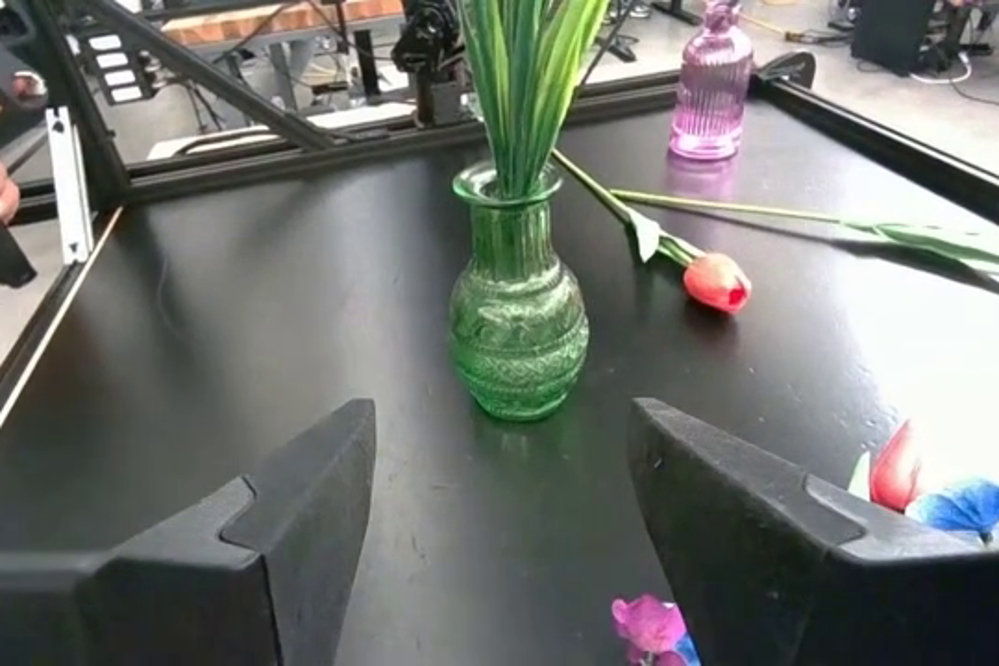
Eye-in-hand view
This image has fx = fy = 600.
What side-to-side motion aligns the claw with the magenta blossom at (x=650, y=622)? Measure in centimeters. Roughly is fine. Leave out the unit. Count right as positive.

+5

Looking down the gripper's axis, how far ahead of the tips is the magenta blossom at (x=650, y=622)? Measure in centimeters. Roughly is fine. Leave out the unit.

6

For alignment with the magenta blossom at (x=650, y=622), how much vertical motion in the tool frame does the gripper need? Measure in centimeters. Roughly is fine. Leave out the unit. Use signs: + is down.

+11

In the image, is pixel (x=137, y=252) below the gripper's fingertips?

no

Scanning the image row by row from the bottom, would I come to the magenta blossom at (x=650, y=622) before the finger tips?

yes

